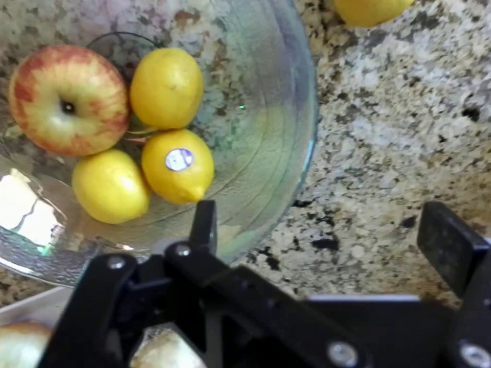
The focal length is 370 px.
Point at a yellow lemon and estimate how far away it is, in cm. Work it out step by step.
Position in the image: (166, 90)
Endpoints: (166, 48), (166, 129)
Apparent span = 129 - 48 = 81 px
True span ≈ 5.9 cm
Depth = focal length × true span / apparent span = 370 × 5.9 / 81 = 27.0 cm
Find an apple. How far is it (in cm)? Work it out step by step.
Position in the image: (69, 100)
Endpoints: (62, 45), (74, 155)
Apparent span = √((74 - 62)² + (155 - 45)²) = 111 px
True span ≈ 7.8 cm
Depth = focal length × true span / apparent span = 370 × 7.8 / 111 = 26.0 cm
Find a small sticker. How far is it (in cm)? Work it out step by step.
Position in the image: (180, 156)
Endpoints: (165, 159), (193, 159)
Apparent span = 193 - 165 = 28 px
True span ≈ 2.1 cm
Depth = focal length × true span / apparent span = 370 × 2.1 / 28 = 27.8 cm
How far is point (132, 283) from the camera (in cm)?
10.3
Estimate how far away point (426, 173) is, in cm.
38.9
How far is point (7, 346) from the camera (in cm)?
39.8
